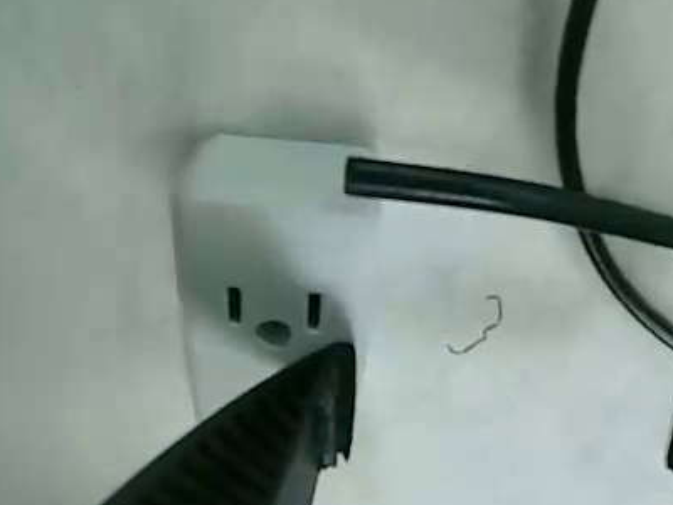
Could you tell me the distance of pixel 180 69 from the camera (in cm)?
11.8

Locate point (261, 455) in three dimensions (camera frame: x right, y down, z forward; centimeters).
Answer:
(-1.0, 2.7, 10.2)

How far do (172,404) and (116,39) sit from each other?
2.81 inches

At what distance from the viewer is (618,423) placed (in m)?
0.139

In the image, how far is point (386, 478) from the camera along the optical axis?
0.156 meters

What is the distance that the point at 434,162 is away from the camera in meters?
0.118

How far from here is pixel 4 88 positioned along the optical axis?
124 mm

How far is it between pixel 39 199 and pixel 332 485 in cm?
8.0

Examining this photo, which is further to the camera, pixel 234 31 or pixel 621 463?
pixel 621 463

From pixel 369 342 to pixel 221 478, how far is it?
0.047 m

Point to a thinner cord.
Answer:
[574, 74]

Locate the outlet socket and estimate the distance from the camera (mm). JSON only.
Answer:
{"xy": [259, 251], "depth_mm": 124}

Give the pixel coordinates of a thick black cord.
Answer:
(621, 216)

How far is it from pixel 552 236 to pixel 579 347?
0.077 ft

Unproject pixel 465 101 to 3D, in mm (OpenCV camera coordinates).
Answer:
(19, -22, 112)

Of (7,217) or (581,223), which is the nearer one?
(581,223)

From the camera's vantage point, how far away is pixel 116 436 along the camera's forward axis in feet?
0.525

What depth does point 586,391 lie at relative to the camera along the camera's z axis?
0.136 metres

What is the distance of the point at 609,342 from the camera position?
0.425 ft
